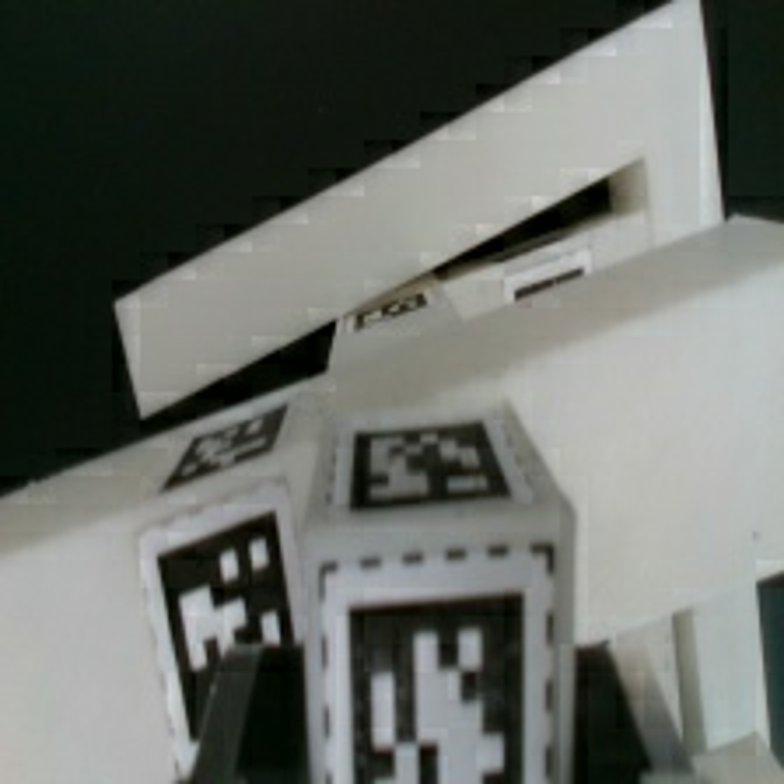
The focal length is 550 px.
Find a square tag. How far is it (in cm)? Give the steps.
Position in the image: (439, 670)
Opposite edges: (323, 665), (554, 665)
Span in pixels = 554 - 323 = 231 px
Actual span ~ 2.7 cm
Distance = focal length * actual span / span in pixels = 550 * 2.7 / 231 = 6.4 cm
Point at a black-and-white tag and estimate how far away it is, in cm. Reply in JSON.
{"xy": [253, 435], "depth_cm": 10.4}
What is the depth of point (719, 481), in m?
0.099
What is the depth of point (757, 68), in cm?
17.9
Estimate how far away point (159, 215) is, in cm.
18.0
